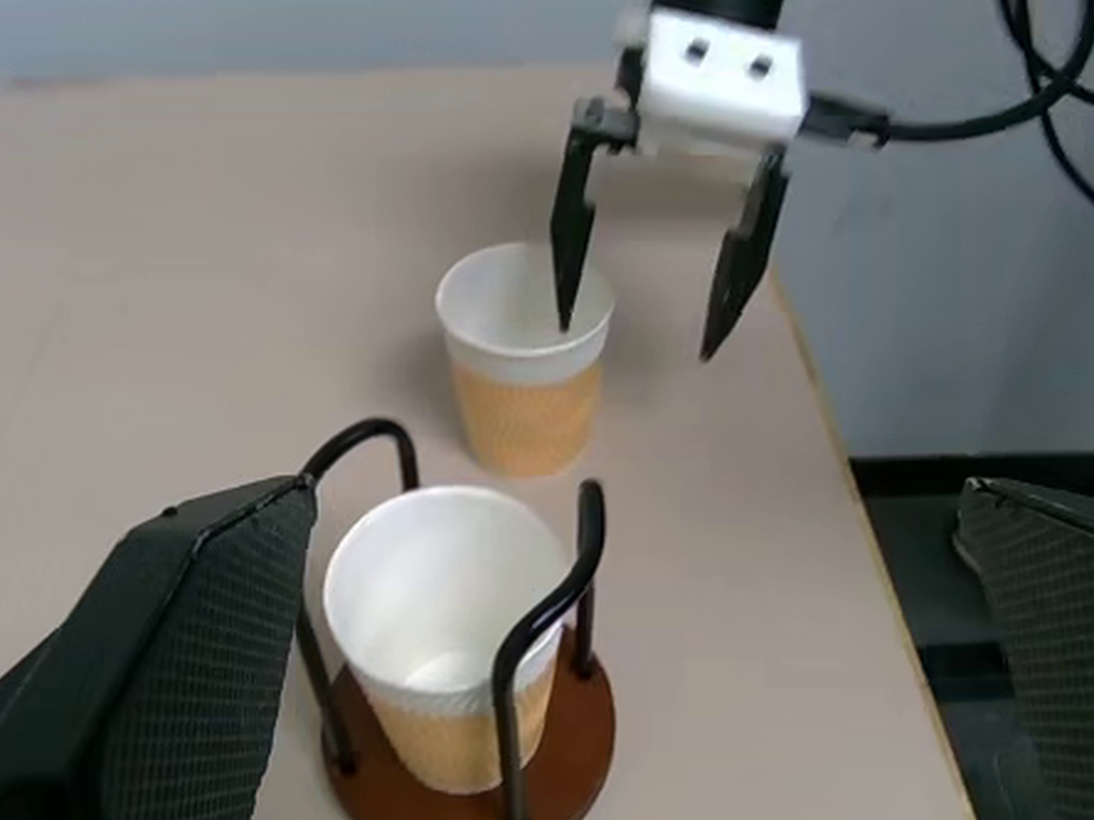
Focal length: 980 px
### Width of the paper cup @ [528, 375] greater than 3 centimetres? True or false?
True

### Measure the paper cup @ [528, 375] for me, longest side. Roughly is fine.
Roughly 10 centimetres.

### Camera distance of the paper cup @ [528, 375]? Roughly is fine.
38 centimetres.

